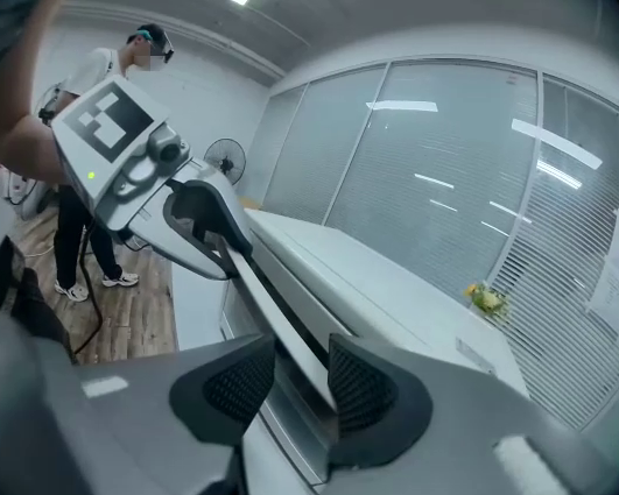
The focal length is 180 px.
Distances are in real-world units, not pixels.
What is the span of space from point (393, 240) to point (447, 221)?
31.5 cm

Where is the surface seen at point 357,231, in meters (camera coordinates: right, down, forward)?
(0.324, -0.111, 1.172)

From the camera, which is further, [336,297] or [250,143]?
[250,143]

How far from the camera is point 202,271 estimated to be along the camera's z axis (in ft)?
0.446

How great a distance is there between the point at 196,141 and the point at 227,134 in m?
0.513

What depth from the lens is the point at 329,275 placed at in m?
0.149

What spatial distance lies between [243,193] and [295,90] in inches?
66.99

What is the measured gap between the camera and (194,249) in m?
0.134

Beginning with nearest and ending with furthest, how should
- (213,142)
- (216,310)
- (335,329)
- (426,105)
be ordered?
(335,329), (216,310), (426,105), (213,142)

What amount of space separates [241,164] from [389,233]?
8.353ft

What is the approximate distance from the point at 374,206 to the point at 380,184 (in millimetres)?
150

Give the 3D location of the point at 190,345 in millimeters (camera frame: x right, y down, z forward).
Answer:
(-227, 189, 271)

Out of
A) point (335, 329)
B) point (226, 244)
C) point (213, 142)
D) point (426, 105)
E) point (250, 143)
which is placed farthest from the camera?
point (250, 143)

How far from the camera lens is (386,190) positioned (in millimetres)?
1037

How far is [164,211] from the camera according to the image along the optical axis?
0.400 ft

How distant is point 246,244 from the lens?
6.76 inches

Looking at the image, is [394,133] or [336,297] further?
[394,133]

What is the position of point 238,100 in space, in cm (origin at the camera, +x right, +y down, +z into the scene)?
(-112.8, -239.5, 224.1)

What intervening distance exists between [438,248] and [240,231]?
3.208 ft

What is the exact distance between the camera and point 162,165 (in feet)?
0.373

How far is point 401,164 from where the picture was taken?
0.964 meters

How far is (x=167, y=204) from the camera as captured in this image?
0.408 ft

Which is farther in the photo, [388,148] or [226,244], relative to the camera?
[388,148]
